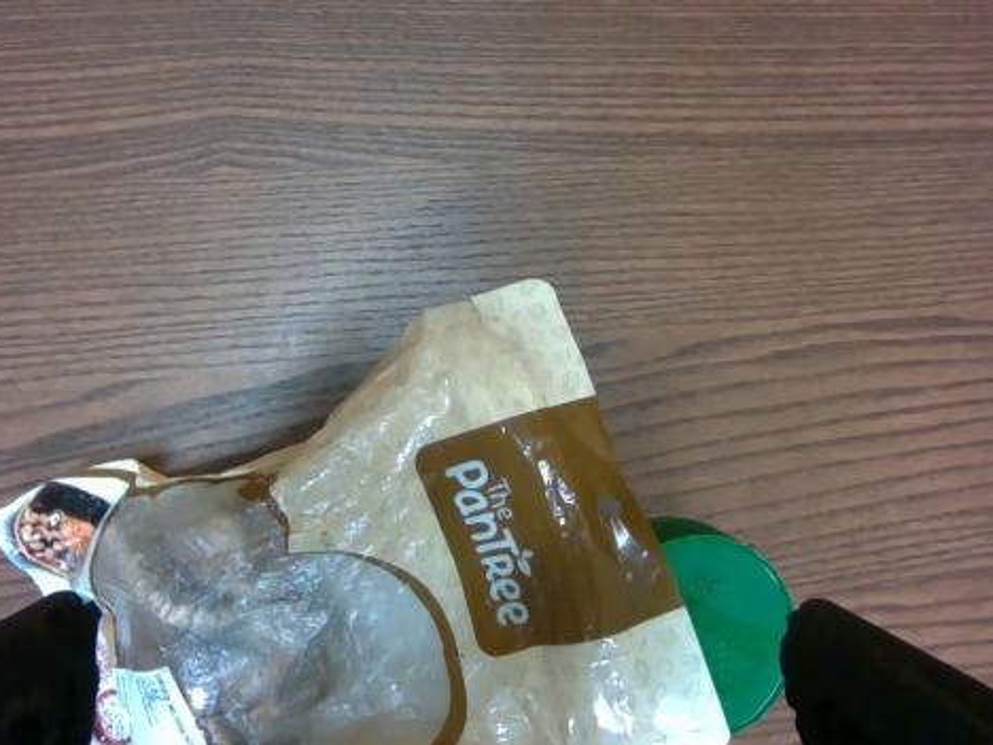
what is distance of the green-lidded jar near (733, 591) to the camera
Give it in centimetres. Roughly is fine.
Its depth is about 21 centimetres.
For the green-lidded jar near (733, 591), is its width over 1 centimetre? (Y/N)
Y.
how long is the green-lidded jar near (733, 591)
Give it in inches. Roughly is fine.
About 2 inches.
